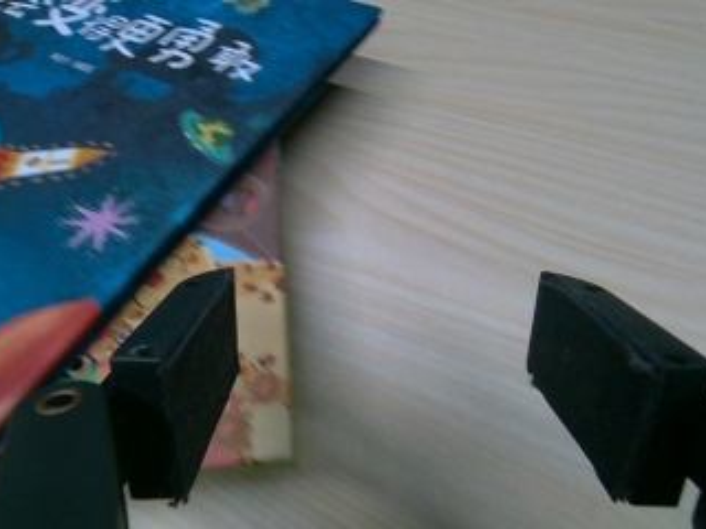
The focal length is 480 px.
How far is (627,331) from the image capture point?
0.236 ft

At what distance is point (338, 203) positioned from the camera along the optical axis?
0.629 ft

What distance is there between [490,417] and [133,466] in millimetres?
107

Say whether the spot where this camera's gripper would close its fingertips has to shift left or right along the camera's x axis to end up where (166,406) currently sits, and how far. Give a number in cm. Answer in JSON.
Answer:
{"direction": "left", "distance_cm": 3.0}

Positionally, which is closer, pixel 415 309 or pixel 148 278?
pixel 148 278

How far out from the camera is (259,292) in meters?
0.136

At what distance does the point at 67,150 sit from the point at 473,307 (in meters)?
0.149

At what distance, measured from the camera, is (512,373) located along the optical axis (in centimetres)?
15.0

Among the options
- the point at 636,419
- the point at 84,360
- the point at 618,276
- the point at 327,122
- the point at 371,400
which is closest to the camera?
the point at 636,419

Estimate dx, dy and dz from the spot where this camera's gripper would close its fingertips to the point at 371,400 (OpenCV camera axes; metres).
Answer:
(0.001, 0.035, 0.035)

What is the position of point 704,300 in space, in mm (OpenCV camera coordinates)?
(116, 12, 161)

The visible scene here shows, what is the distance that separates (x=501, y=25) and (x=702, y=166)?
0.122 metres

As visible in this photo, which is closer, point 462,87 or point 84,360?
point 84,360

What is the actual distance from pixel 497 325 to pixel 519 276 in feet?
0.071

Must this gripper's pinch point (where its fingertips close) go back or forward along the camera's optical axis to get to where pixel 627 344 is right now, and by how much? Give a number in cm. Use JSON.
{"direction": "back", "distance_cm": 4.3}

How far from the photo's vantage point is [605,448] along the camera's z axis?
0.074 metres

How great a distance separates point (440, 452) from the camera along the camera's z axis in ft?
0.454

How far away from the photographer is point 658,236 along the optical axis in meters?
0.176

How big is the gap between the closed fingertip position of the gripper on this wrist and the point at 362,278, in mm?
60

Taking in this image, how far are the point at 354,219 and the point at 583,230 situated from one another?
3.35 inches

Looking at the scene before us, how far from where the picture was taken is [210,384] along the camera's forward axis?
78mm

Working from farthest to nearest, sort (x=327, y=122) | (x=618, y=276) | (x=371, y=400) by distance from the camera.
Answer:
(x=327, y=122)
(x=618, y=276)
(x=371, y=400)

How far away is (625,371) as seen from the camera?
69 millimetres

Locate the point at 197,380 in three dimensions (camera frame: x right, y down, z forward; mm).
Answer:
(-24, 18, 73)

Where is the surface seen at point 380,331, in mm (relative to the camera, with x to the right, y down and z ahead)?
(9, 22, 160)

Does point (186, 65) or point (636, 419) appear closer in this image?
point (636, 419)

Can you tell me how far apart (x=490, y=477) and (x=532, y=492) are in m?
0.011
